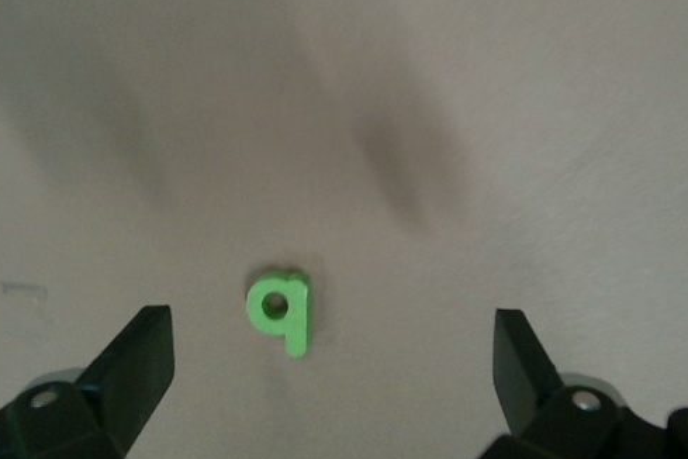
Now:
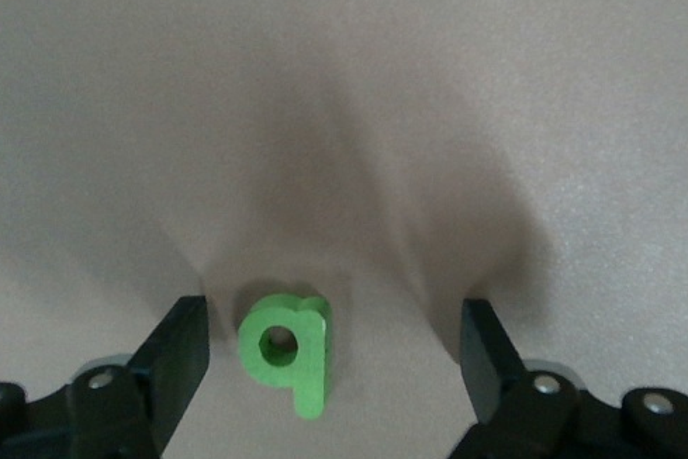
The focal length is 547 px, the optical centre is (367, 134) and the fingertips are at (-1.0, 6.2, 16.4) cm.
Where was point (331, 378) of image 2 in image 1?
[312, 327]
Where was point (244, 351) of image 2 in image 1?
[251, 310]
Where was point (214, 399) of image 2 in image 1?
[230, 345]
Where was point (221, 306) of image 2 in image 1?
[234, 280]
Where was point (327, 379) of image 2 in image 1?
[309, 328]
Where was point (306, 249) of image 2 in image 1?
[293, 239]
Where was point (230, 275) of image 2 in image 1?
[240, 258]
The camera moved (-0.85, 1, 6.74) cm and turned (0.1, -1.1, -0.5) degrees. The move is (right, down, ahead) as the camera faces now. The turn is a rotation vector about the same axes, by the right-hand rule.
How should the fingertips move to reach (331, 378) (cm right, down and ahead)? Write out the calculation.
Same point in image 1: (312, 327)
Lens distortion: small
Without the rotation = (312, 327) rotated by (-0.1, 1.1, 0.5) degrees = (321, 327)
Disparity in y = 327 - 378 = -51 px
Pixels from centre = 327 - 134 = 193 px
Depth = (focal length * move down - pixels from centre * move ahead) / disparity = (547 * 1 - 193 * 6.74) / (-51) = (547 - 1300.82) / (-51) = -753.82 / (-51) = 14.8 cm
Right of the camera = (x - centre x) * depth / focal length = (331 - 367) * 14.8 / 547 = -1.0 cm
Down from the camera = (y - centre y) * depth / focal length = (378 - 134) * 14.8 / 547 = 6.6 cm
From the fingertips = (right, down, depth) - fingertips = (-1.0, 6.6, 14.8) - (-1.0, 6.2, 16.4) = (0.0, 0.4, -1.6) cm
Is that point where the fingertips would close? yes
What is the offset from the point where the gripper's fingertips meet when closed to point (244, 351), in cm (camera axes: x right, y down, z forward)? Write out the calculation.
Same point in image 1: (251, 310)
Lens distortion: small
Without the rotation = (251, 310) rotated by (-0.1, 1.1, 0.5) degrees = (260, 309)
Disparity in y = 309 - 351 = -42 px
Pixels from centre = 309 - 134 = 175 px
Depth = (focal length * move down - pixels from centre * move ahead) / disparity = (547 * 1 - 175 * 6.74) / (-42) = (547 - 1179.5) / (-42) = -632.5 / (-42) = 15.1 cm
Right of the camera = (x - centre x) * depth / focal length = (244 - 367) * 15.1 / 547 = -3.4 cm
Down from the camera = (y - centre y) * depth / focal length = (351 - 134) * 15.1 / 547 = 6.0 cm
From the fingertips = (right, down, depth) - fingertips = (-3.4, 6.0, 15.1) - (-1.0, 6.2, 16.4) = (-2.4, -0.2, -1.3) cm
Is that point where the fingertips would close? maybe
